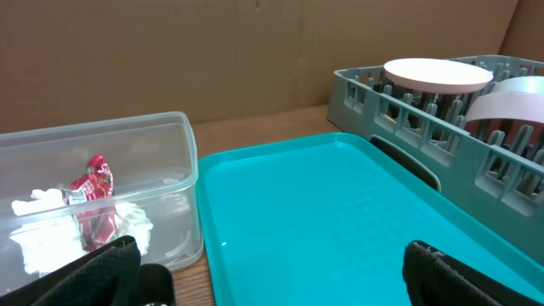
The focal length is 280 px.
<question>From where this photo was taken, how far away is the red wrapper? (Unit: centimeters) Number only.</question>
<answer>33.1</answer>
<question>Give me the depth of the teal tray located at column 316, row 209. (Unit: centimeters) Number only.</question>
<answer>36.0</answer>
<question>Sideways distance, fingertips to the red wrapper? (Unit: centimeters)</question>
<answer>left 21.9</answer>
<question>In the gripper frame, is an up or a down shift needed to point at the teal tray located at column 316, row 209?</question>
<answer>down</answer>
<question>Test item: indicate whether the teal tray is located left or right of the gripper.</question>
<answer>right</answer>
